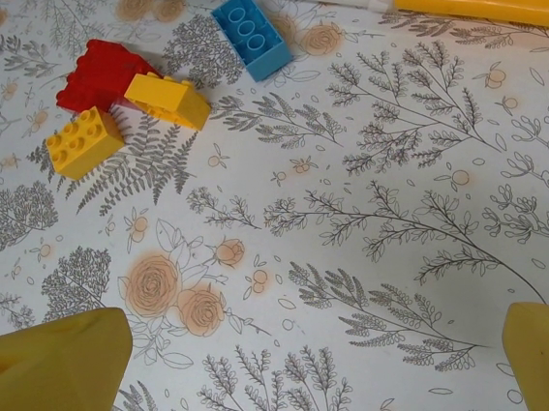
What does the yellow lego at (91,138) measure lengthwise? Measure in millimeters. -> 53
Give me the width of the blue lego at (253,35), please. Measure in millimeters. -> 31
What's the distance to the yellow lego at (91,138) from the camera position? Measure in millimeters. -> 272
